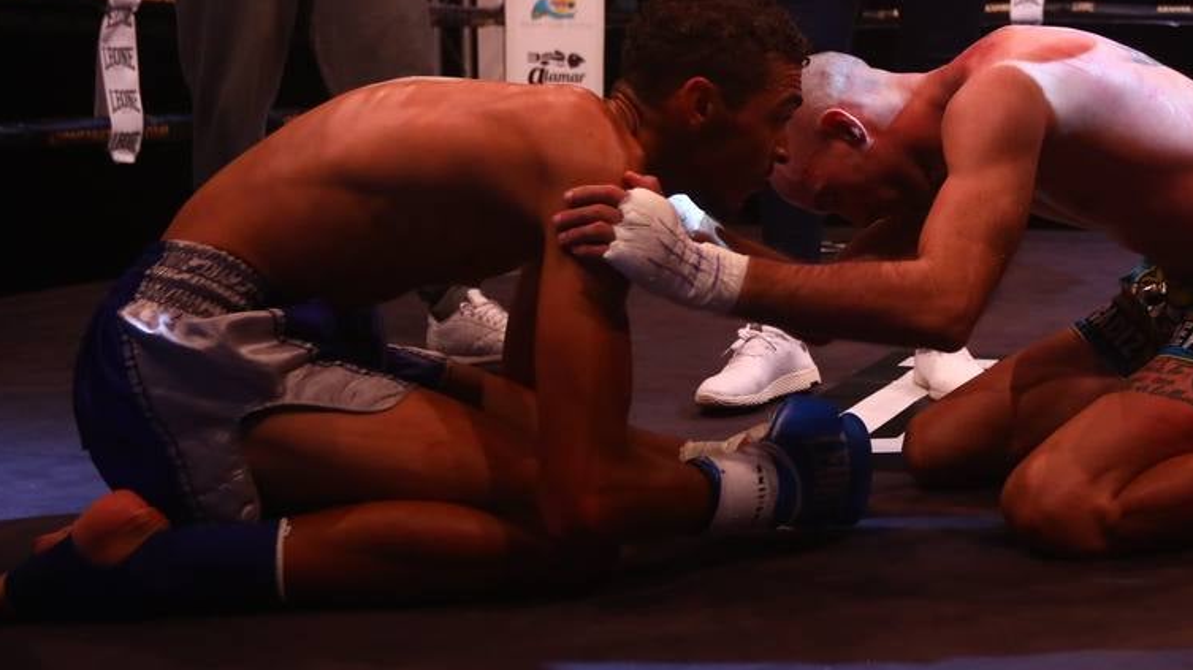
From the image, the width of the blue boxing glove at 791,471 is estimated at fourteen centimetres.
